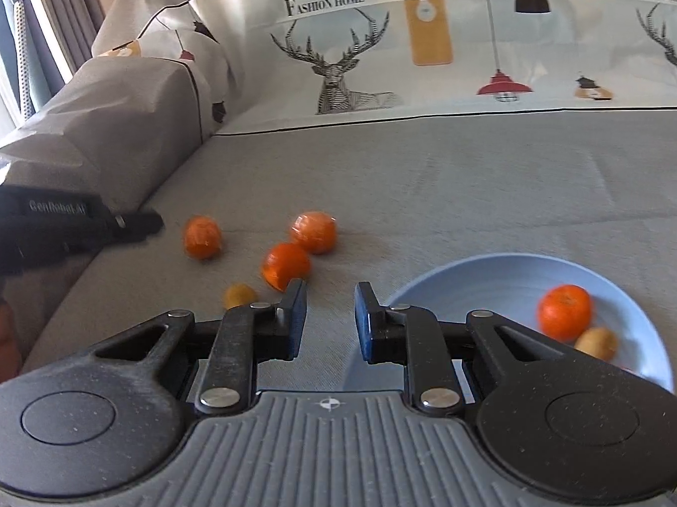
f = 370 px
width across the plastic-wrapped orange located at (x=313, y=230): 4 cm.
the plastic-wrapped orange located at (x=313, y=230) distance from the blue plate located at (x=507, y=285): 16 cm.
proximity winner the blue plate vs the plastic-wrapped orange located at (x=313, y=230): The blue plate.
